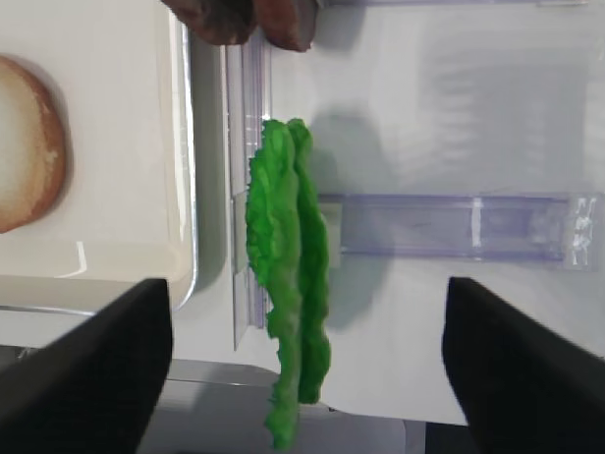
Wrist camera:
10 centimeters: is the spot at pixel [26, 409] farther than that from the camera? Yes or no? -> no
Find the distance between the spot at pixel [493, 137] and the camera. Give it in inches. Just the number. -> 9.3
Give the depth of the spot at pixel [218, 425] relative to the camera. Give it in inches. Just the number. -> 22.3
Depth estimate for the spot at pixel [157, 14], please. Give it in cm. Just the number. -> 24.6
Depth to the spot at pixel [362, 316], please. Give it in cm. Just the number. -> 26.9
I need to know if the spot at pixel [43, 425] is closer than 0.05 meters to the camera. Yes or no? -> no
